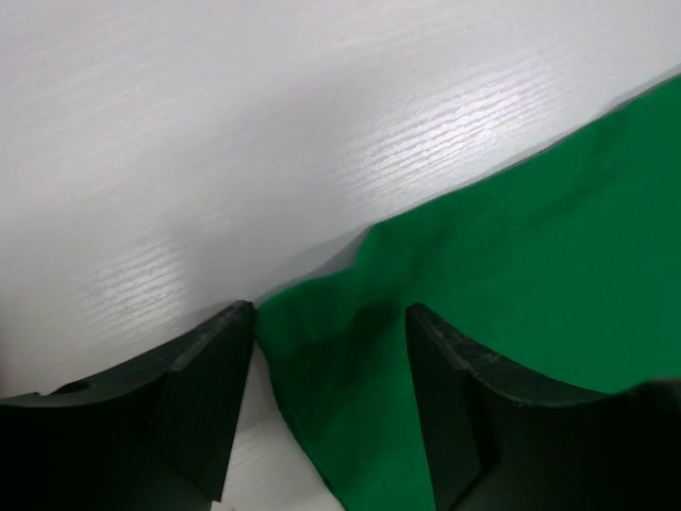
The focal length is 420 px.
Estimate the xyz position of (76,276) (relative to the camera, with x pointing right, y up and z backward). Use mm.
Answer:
(-90, -5, -138)

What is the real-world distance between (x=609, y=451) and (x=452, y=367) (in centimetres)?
4.5

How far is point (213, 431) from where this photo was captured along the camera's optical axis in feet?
0.340

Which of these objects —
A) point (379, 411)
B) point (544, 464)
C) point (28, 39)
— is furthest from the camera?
point (379, 411)

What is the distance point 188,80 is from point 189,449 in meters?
0.114

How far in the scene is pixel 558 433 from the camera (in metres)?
0.048

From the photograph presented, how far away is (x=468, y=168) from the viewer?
0.161m

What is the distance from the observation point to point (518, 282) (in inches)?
6.67

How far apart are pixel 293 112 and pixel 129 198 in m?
0.063

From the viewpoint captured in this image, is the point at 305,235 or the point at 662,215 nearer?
the point at 305,235

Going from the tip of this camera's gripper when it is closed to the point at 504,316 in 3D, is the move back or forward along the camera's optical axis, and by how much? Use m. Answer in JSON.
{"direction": "forward", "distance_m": 0.021}

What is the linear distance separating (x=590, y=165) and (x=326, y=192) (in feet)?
0.359

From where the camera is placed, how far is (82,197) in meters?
0.136

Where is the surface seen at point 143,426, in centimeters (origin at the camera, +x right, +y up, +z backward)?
(-3.3, -2.7, -6.8)

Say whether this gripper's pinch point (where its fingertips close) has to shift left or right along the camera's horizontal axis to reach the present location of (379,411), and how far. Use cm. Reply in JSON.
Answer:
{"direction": "right", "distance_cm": 2.0}

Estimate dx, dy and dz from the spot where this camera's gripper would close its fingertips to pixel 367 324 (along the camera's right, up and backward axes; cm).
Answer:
(1.5, -0.8, -1.0)

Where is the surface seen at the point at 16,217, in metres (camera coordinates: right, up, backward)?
(-0.106, 0.014, -0.133)

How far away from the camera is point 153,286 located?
0.471 ft

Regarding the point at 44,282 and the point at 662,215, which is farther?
the point at 662,215

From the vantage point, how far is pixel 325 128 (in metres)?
0.148

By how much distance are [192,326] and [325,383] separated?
0.054 meters

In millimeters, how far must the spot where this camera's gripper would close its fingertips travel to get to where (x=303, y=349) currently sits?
20

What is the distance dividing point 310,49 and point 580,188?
0.393 ft

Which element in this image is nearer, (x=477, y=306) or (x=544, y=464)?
(x=544, y=464)

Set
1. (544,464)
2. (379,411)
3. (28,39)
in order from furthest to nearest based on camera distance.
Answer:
(379,411) > (28,39) > (544,464)

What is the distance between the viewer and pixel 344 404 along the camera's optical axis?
162 mm

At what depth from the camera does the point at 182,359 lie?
0.090m
